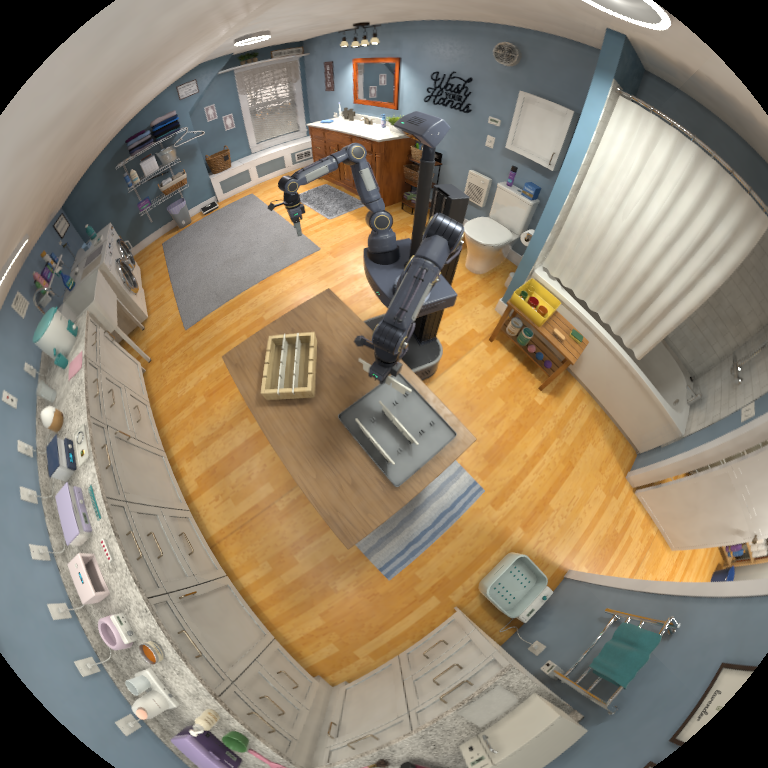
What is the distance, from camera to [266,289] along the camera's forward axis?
228.0 centimetres

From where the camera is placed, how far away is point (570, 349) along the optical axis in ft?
5.057

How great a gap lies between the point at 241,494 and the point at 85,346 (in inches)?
55.60

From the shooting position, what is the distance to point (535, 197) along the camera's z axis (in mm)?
1775

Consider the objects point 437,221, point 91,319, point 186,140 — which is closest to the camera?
point 437,221

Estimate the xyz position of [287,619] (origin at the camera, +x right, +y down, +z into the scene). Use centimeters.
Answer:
(-57.8, 141.2, 120.8)

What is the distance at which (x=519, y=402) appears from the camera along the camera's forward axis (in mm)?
1864

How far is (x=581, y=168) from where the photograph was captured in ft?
3.086

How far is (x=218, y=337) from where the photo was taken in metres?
2.051

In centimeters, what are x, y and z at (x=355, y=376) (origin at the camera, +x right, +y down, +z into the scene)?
(-10.6, -2.8, 104.7)

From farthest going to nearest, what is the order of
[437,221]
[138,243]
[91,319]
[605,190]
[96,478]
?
[138,243]
[91,319]
[605,190]
[96,478]
[437,221]

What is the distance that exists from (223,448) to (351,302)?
147.5 centimetres

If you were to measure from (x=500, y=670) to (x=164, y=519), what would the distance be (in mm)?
1672

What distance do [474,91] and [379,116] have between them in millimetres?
1427

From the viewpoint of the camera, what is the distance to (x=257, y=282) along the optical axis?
231.6cm

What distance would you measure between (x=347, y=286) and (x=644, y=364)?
2.767 metres

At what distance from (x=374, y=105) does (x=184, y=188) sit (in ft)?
8.763

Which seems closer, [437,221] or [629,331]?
[437,221]

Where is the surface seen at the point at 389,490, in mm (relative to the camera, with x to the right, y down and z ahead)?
(18, 345, 871)

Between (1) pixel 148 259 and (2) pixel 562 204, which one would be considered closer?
(2) pixel 562 204

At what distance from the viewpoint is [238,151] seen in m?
2.930

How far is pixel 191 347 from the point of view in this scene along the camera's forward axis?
79.06 inches

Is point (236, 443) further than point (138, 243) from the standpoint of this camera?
No
